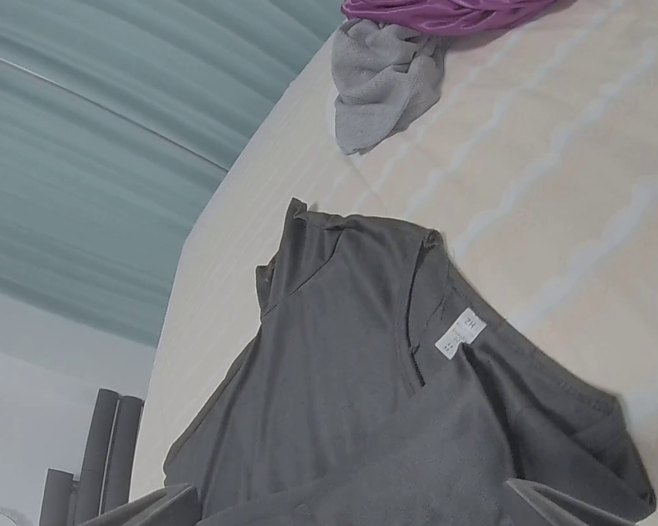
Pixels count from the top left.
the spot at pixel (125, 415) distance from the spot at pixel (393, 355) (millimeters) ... 2423
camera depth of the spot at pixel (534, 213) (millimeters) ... 198
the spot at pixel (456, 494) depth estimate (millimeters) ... 141
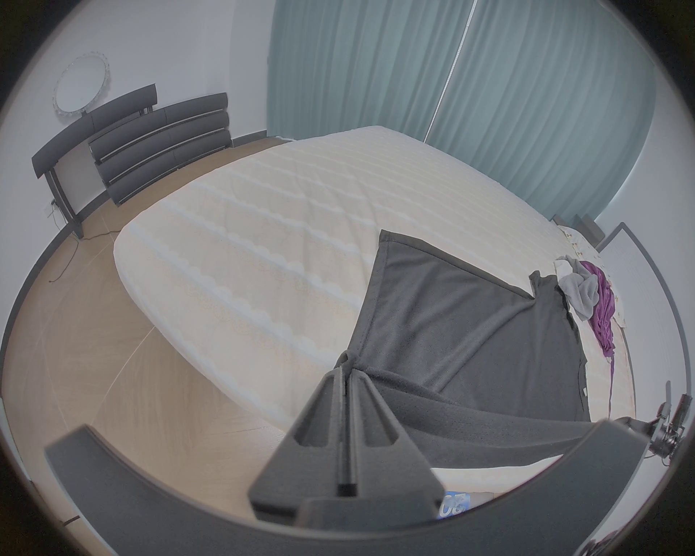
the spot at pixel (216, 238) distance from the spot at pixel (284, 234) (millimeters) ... 106
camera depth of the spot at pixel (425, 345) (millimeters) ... 209
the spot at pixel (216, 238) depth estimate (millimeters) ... 243
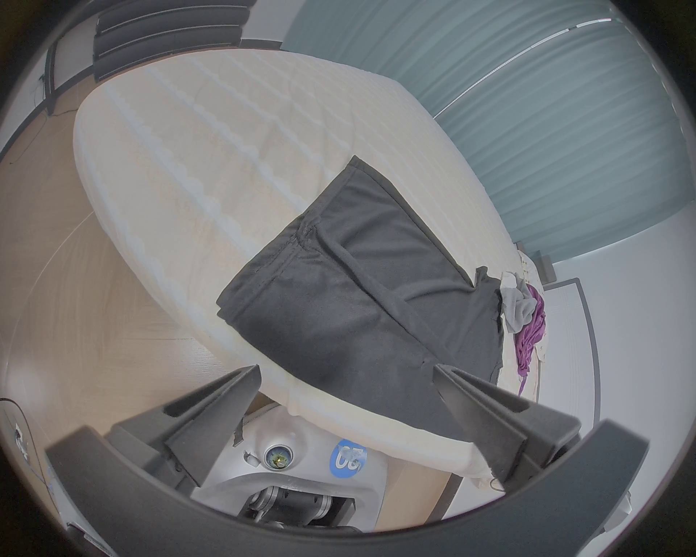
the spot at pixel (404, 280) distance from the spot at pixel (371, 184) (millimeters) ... 157
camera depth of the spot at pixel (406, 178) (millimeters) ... 361
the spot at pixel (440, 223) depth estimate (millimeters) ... 393
